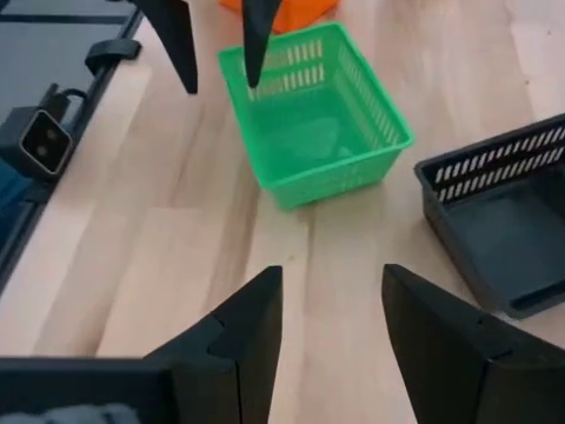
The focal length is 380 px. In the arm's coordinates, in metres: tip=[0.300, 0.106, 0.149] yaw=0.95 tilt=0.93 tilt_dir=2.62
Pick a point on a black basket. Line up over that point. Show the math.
Black basket: at (547, 198)
Going straight down, the gripper lands at: (342, 373)
Gap right in the image: about 0.163 m
Gap up in the image: about 0.121 m
Image right, in the arm's axes = (cos(yaw), sin(yaw)) = (cos(0.95), sin(0.95)) = (0.582, 0.813)
Image up, in the arm's axes = (-sin(yaw), cos(yaw)) = (-0.813, 0.582)
Move = gap right * image right + gap up * image up = 0.163 * (0.582, 0.813) + 0.121 * (-0.813, 0.582) = (-0.004, 0.203) m
New position = tip + move = (0.300, 0.106) + (-0.004, 0.203) = (0.296, 0.309) m
Length of the move = sqrt((-0.004)^2 + 0.203^2) = 0.203 m
Lined up before the move (within 0.02 m)? 0.203 >= 0.02, so no
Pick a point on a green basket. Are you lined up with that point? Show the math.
Green basket: at (325, 133)
Going straight down, the gripper lands at: (342, 373)
Gap right in the image: about -0.003 m
Gap up in the image: about 0.197 m
Image right, in the arm's axes = (cos(yaw), sin(yaw)) = (cos(0.95), sin(0.95)) = (0.582, 0.813)
Image up, in the arm's axes = (-sin(yaw), cos(yaw)) = (-0.813, 0.582)
Move = gap right * image right + gap up * image up = -0.003 * (0.582, 0.813) + 0.197 * (-0.813, 0.582) = (-0.162, 0.112) m
New position = tip + move = (0.300, 0.106) + (-0.162, 0.112) = (0.138, 0.218) m
Length of the move = sqrt((-0.162)^2 + 0.112^2) = 0.197 m
Lined up (within 0.02 m)? 0.197 >= 0.02, so no
